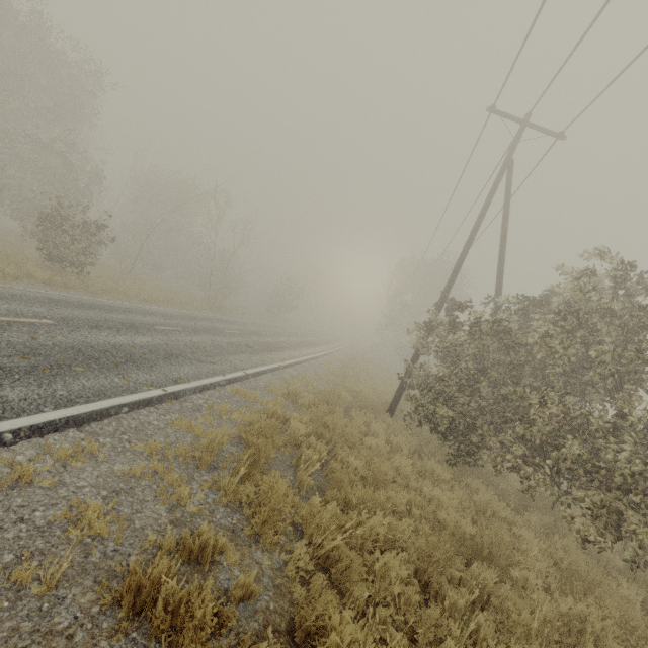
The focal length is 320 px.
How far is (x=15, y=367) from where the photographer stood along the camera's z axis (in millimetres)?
5016

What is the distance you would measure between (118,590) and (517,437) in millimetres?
8398

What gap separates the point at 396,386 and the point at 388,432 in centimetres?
1116

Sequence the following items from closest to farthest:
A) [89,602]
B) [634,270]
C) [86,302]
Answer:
[89,602]
[634,270]
[86,302]

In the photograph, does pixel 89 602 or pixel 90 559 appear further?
pixel 90 559

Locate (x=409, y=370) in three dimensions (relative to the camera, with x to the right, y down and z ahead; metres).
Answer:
(3.15, 1.70, 11.95)

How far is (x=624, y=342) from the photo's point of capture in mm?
7059

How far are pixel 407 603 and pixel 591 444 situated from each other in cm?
501

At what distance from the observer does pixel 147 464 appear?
4305mm

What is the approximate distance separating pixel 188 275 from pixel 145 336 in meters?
34.5

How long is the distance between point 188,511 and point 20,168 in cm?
2575

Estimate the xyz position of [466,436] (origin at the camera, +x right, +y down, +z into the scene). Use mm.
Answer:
(3718, 2951, 8469)

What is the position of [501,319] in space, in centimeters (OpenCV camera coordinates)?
(464, -12, 845)

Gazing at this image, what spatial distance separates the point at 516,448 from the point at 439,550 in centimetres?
352

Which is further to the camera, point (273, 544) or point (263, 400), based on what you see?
point (263, 400)

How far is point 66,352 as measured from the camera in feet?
20.4

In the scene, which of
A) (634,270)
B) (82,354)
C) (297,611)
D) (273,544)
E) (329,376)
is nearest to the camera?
(297,611)

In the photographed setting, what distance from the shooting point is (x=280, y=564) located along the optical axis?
11.7 ft

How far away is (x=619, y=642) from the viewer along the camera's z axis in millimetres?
3979

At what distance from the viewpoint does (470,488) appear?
26.5ft

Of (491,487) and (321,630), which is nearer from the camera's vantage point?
(321,630)

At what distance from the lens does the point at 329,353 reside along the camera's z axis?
26.0 metres

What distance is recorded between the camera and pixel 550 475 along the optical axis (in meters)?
7.29
